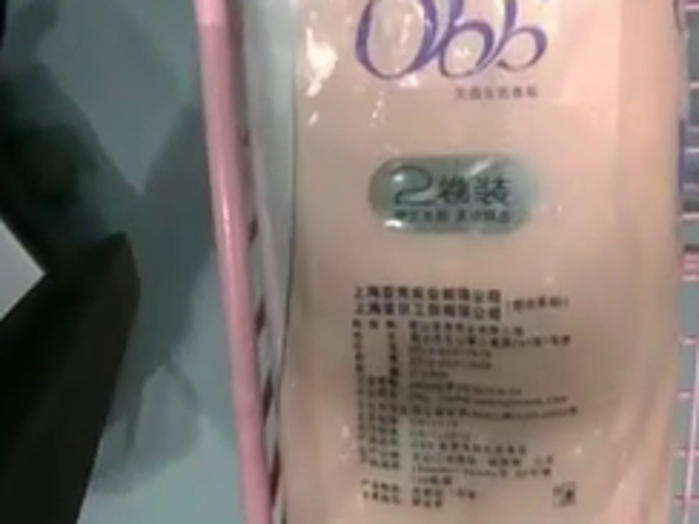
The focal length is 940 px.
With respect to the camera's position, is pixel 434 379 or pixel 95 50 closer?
pixel 434 379

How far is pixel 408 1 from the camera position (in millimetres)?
155

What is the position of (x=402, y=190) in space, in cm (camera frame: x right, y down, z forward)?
(0.9, -1.2, 16.1)

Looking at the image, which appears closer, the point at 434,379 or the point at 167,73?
the point at 434,379

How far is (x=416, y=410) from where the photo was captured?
0.559ft

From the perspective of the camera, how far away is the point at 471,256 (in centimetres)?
16.0

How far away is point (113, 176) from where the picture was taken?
36.80 inches

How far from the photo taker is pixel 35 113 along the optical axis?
919 mm

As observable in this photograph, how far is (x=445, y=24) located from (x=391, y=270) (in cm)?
4.3

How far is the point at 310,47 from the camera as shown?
0.535ft

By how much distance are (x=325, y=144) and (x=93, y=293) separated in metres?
0.061

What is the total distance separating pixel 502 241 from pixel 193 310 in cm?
84.2

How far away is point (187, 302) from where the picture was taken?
0.976 m

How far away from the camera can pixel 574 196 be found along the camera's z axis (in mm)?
157

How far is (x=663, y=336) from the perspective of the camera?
0.566 ft

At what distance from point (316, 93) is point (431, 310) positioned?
0.043 m

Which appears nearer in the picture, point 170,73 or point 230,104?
point 230,104

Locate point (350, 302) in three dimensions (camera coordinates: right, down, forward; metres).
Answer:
(0.000, 0.007, 0.170)

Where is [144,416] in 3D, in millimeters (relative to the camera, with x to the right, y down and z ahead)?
(-219, 168, 1027)

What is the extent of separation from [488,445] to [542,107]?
6.1 cm

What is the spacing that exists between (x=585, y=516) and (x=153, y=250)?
811 millimetres
